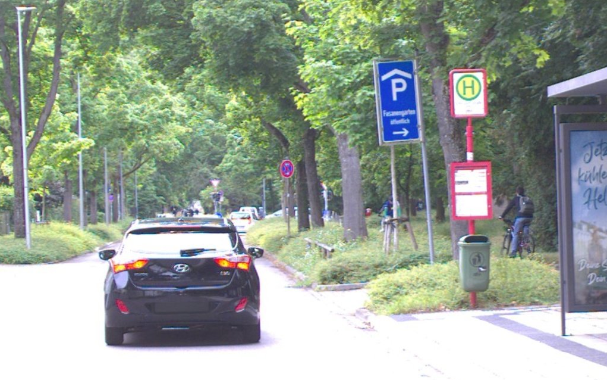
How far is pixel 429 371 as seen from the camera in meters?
18.7

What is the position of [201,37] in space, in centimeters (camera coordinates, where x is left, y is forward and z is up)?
(258, 5201, 384)

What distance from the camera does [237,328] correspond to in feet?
75.6

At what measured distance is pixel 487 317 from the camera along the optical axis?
943 inches

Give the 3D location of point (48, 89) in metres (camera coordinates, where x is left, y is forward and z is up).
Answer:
(9.95, 80.14, 3.87)

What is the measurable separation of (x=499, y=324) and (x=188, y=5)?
30599 millimetres

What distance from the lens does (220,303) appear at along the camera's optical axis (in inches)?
886

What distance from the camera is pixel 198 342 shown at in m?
23.1

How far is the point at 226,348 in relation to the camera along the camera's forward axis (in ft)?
73.2

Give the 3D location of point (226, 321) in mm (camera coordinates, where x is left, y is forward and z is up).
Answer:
(846, 22388, -1428)

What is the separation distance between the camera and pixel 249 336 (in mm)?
24282

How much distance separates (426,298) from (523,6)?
4795 mm

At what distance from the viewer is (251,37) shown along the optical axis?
48.4m

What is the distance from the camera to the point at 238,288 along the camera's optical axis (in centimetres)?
2243

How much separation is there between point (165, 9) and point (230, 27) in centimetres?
341
